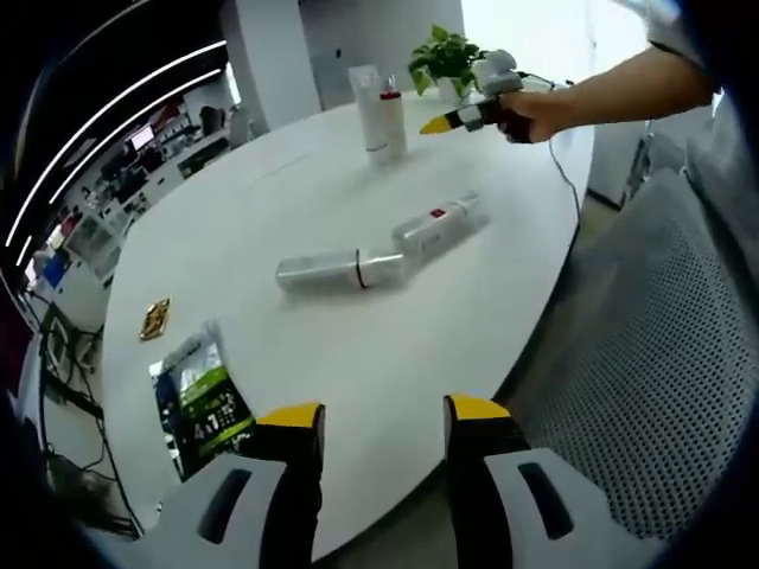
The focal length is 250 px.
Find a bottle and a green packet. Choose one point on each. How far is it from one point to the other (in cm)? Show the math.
Bottle: at (357, 269), depth ≈ 21.5 cm
Green packet: at (206, 420), depth ≈ 15.4 cm
Gap across the image ≈ 18.4 cm
Depth gap = 21.5 − 15.4 = 6.1 cm
Straight-line distance = √(gap across the image² + depth gap²) = √(18.4² + 6.1²) = 19.4 cm
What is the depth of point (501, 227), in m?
0.270
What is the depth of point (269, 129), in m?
2.148
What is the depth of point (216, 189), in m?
0.513
